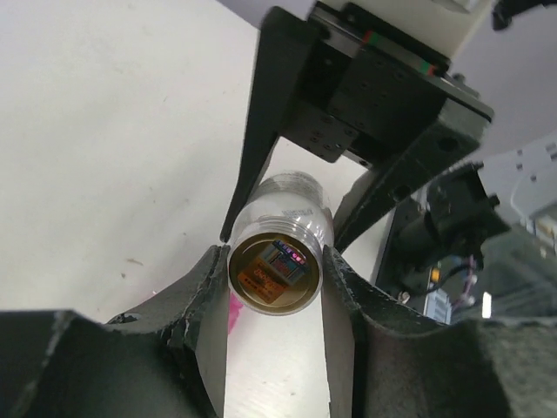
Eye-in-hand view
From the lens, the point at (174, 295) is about 90 millimeters away.
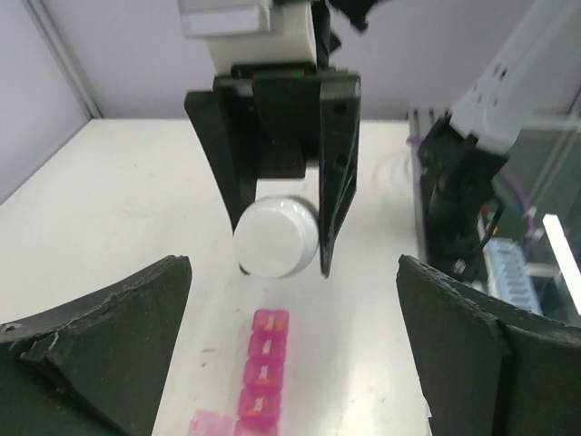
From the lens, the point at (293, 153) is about 251 millimeters away.
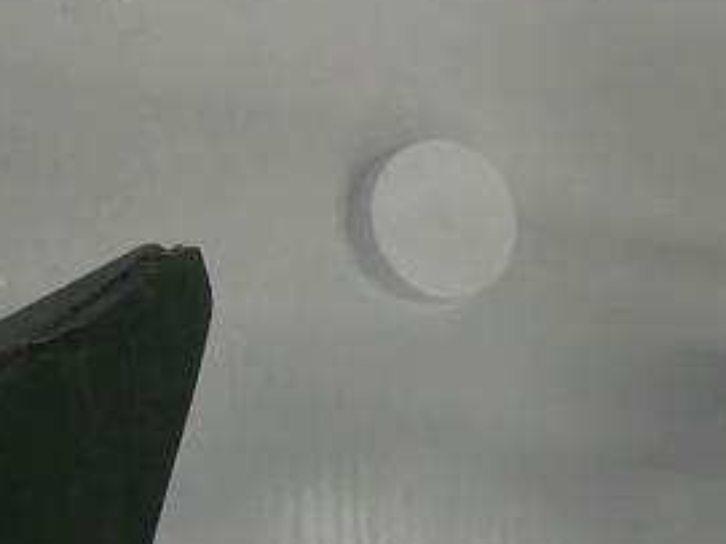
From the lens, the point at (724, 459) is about 277 millimeters away.
